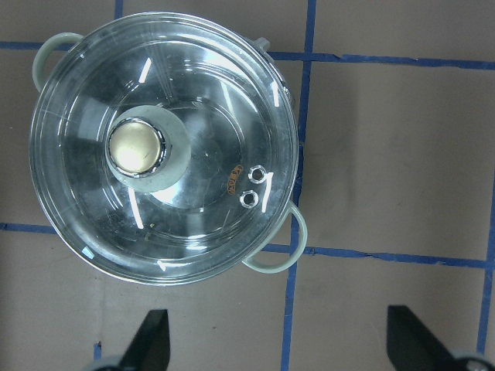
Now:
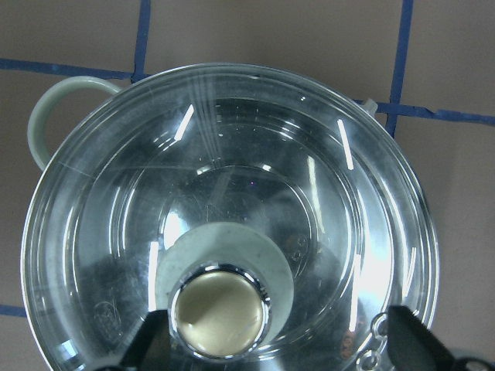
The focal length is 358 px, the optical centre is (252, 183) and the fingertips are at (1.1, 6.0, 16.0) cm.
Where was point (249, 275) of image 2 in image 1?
[156, 128]
